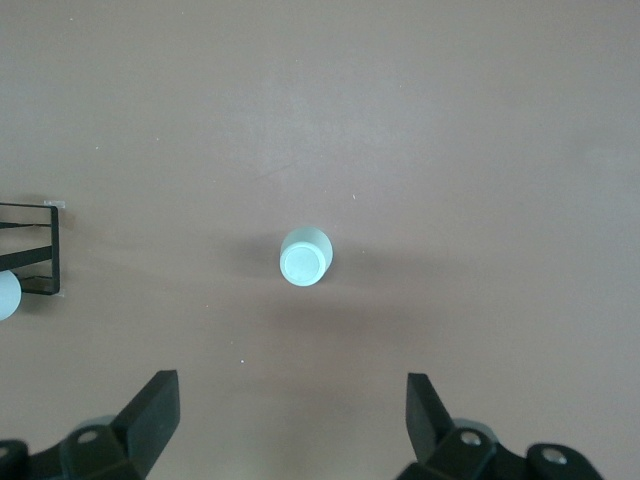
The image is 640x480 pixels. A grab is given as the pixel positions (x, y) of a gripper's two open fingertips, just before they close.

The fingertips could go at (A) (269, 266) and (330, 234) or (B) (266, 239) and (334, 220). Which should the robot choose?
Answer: A

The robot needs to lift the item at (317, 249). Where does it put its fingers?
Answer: [[276, 246], [334, 265]]

